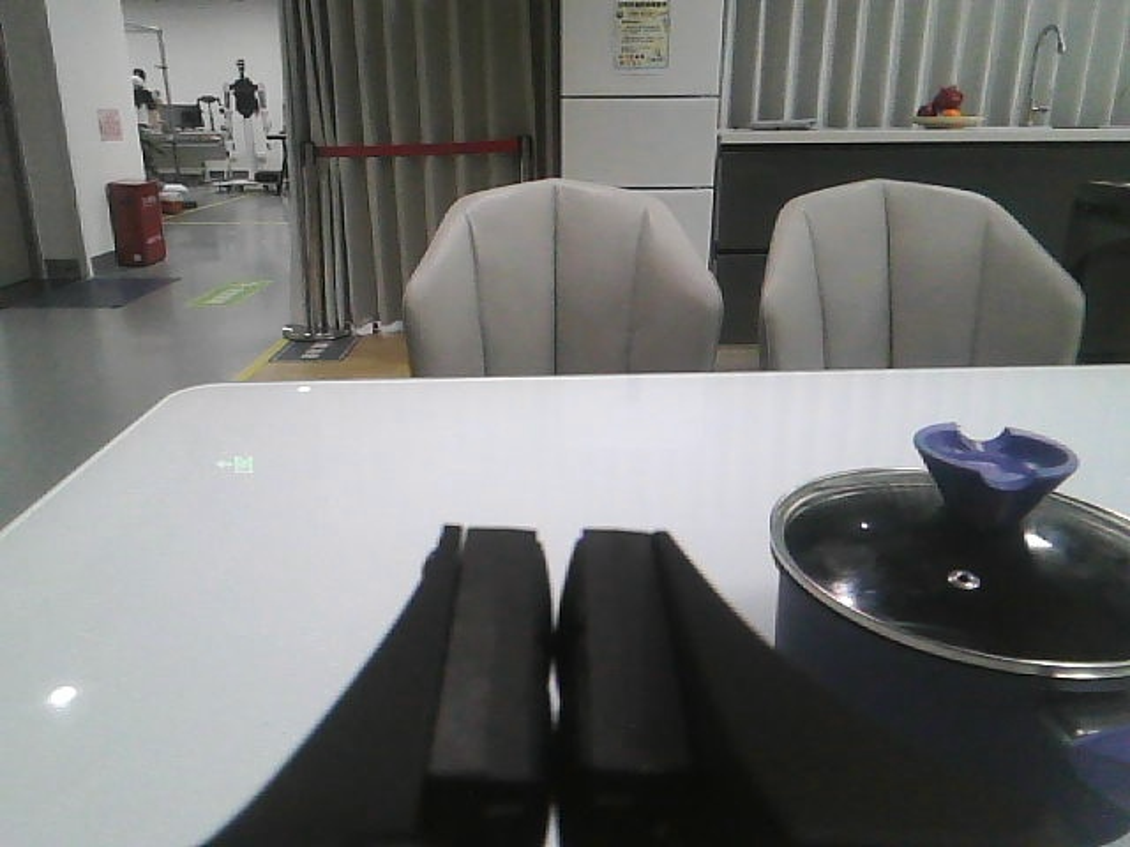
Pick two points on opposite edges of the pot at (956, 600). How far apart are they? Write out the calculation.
True span ≈ 13.7 cm
Edge pixels: (949, 424), (949, 759)
Span in the image = 759 - 424 = 335 px
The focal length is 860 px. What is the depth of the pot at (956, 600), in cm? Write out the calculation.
Depth = focal length · true span / span in the image = 860 · 13.7 / 335 = 35.2 cm
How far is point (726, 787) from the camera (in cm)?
6.9
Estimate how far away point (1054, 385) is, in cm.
89.2
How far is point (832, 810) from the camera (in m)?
0.061
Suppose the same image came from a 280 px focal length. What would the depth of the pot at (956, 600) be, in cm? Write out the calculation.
Depth = focal length · true span / span in the image = 280 · 13.7 / 335 = 11.5 cm
